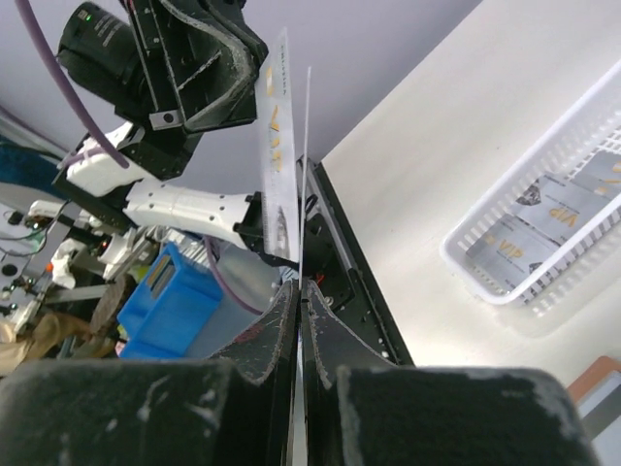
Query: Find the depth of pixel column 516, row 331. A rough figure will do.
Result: 35 cm
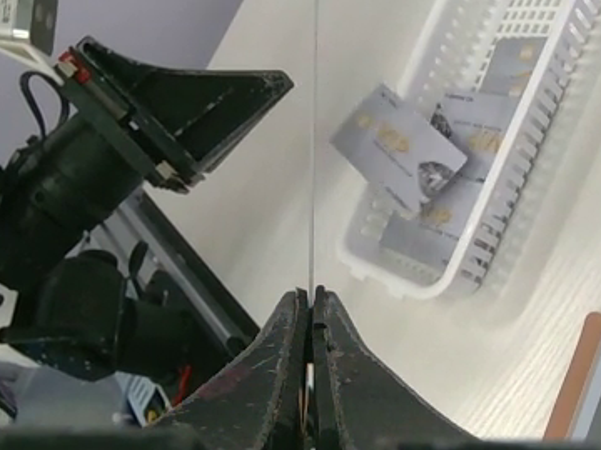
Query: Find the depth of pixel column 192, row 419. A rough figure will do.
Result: 8 cm
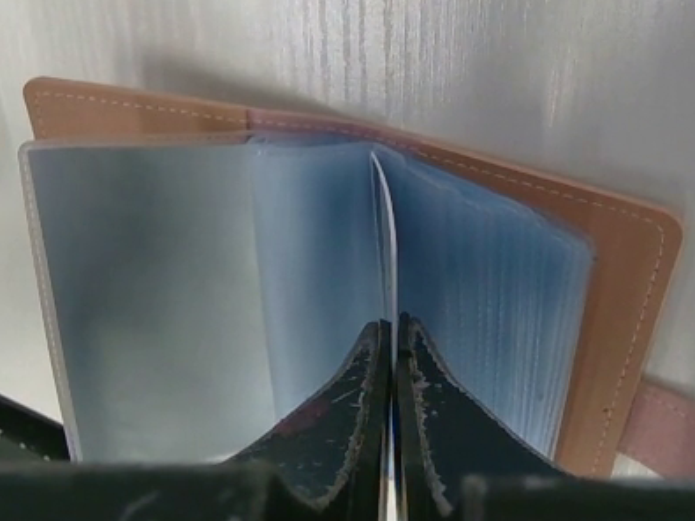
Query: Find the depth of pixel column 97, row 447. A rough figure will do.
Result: 17 cm
